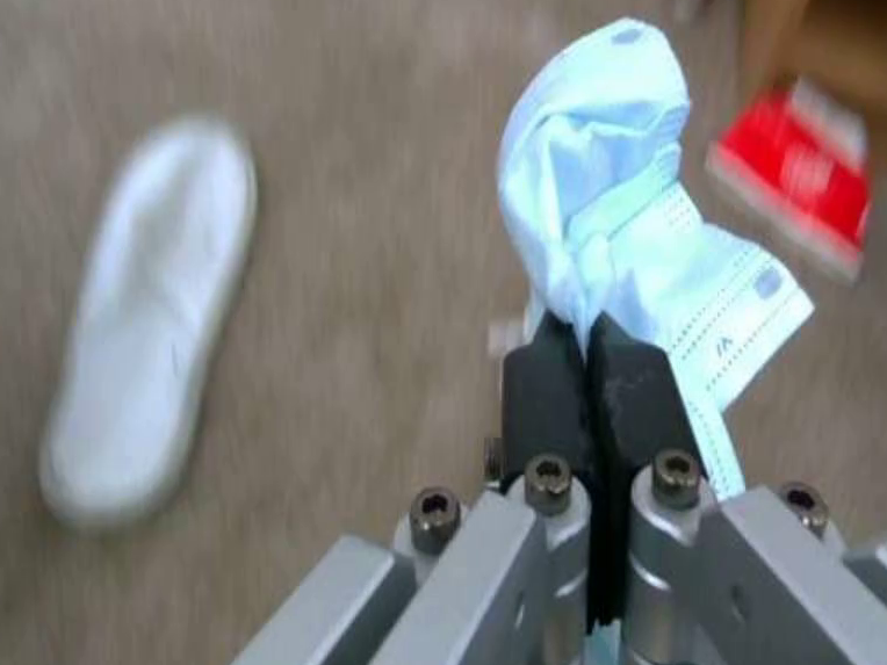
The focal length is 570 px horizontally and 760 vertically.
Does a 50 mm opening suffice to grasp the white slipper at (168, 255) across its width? No
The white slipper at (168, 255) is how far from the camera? 432 mm
